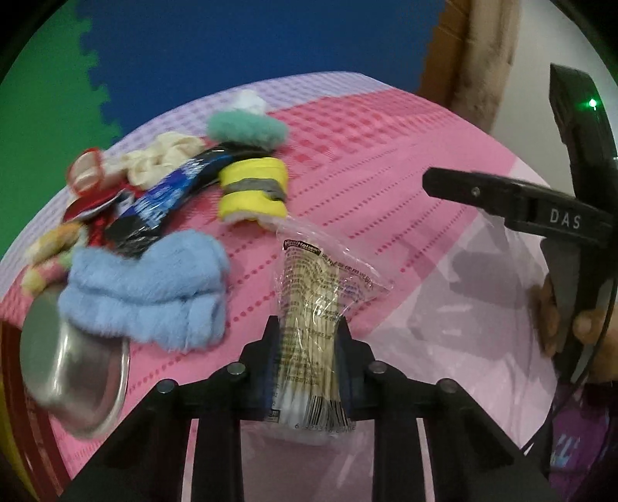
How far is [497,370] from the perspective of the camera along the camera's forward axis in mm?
111

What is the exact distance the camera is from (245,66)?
0.33 meters

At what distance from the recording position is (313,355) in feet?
0.31

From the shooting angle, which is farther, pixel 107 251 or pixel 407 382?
pixel 107 251

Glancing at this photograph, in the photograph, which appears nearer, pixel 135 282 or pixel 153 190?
pixel 135 282

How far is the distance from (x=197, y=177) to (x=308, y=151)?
4.60 inches

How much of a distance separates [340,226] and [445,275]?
0.09 m

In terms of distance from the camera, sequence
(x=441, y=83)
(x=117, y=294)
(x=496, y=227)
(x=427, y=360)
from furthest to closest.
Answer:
1. (x=441, y=83)
2. (x=496, y=227)
3. (x=427, y=360)
4. (x=117, y=294)

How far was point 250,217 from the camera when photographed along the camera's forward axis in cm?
15.8

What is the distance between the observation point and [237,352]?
0.12 m

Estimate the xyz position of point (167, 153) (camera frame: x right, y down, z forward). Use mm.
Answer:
(-142, -109, 192)

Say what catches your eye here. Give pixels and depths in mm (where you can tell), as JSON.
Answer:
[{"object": "teal fluffy puff", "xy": [247, 129], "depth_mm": 175}, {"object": "grey band", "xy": [253, 191]}, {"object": "steel bowl", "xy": [73, 371]}, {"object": "light blue fluffy cloth", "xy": [147, 294], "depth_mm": 101}, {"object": "blue-black wrapper", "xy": [166, 201], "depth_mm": 154}]

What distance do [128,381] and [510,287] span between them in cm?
29.2

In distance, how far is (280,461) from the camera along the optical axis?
0.09m

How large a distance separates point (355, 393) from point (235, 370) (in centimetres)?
4.1

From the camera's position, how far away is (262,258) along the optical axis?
0.16m

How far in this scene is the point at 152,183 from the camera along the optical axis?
0.558ft

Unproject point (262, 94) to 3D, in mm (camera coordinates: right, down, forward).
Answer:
(-79, -291, 337)
